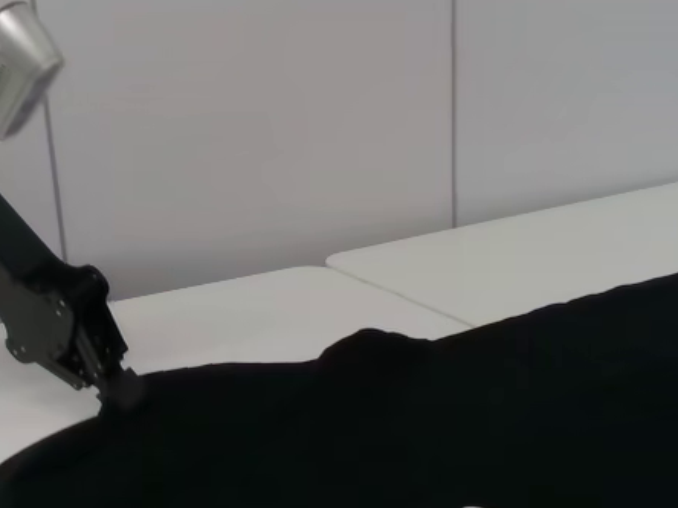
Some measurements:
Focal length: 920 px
Q: does pixel (665, 119) sit further than 200 centimeters away from the lens
(yes/no)
A: No
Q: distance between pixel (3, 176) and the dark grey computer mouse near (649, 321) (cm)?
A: I can't answer that: there isn't a dark grey computer mouse in the photo.
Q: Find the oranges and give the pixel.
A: No oranges in view, so I can't say.
Q: what depth is the pale panelled wall near (281, 51) at
(Unit: cm)
A: The distance between the lens and the pale panelled wall near (281, 51) is 83.2 centimeters.
Q: Give the depth of pixel (49, 409) relative to the camera. (Unit: cm)
A: From where the picture was taken, pixel (49, 409) is about 54.5 centimeters away.
